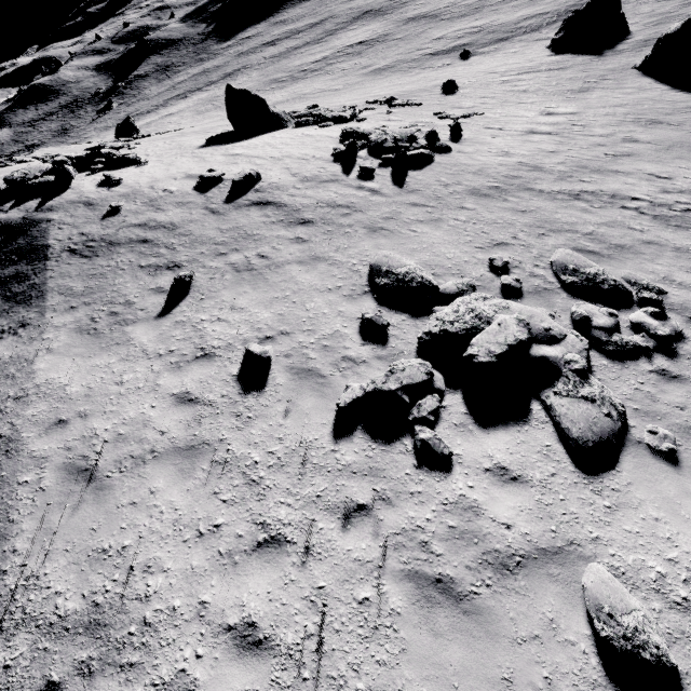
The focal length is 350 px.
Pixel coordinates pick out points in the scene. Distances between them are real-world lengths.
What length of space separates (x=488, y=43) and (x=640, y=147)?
30.8 metres

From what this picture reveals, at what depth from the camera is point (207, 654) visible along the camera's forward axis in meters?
4.24

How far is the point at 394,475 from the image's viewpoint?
5.59 meters

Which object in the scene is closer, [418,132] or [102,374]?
[102,374]

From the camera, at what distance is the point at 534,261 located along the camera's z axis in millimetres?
9336

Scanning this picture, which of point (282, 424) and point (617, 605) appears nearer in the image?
point (617, 605)

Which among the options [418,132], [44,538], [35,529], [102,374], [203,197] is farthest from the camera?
[418,132]

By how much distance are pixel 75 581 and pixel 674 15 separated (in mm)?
44610

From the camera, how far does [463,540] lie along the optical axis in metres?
4.93

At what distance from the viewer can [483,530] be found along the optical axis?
4.99m

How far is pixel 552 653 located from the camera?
13.5 feet

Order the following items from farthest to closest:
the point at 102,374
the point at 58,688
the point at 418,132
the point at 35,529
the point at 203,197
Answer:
the point at 418,132 > the point at 203,197 > the point at 102,374 > the point at 35,529 > the point at 58,688

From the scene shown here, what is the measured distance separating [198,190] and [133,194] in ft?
8.59

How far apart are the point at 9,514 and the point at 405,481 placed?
6380 millimetres

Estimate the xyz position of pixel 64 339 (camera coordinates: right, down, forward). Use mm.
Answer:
(-6856, -145, 8422)

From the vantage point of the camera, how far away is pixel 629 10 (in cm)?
2912

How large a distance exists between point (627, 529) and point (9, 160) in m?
34.8

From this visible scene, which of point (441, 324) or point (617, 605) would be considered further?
point (441, 324)

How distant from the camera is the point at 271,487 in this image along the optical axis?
5.59 metres

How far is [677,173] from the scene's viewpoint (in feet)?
40.4

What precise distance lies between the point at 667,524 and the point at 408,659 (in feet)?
13.8

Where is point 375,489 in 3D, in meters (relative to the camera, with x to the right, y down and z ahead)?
(0.46, 2.24, 5.38)

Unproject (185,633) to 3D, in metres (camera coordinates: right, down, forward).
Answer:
(-2.04, 3.66, 4.39)
